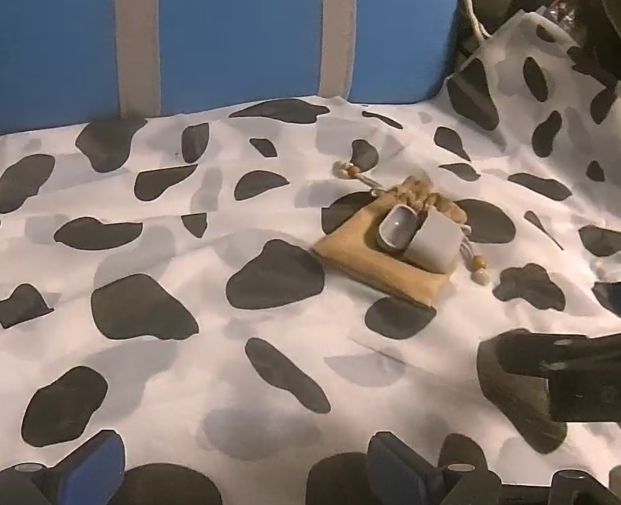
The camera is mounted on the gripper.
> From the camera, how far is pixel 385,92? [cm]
60.9cm
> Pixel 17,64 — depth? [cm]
43.2cm
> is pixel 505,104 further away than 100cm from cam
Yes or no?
No
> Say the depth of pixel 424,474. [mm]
101mm
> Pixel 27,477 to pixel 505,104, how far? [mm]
635mm
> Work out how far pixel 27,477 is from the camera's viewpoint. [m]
0.081m
